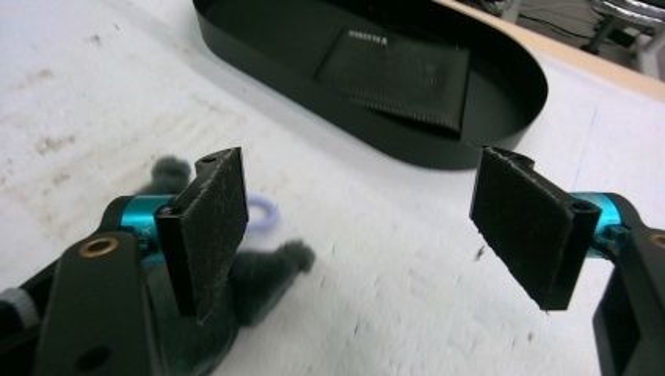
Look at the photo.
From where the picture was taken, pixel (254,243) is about 7.3 inches away.
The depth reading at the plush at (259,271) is 6.2 inches.
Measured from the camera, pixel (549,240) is 3.2 inches away.
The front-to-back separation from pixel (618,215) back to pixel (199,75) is 6.9 inches.
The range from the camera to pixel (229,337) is 5.9 inches.
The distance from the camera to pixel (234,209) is 4.1 inches.
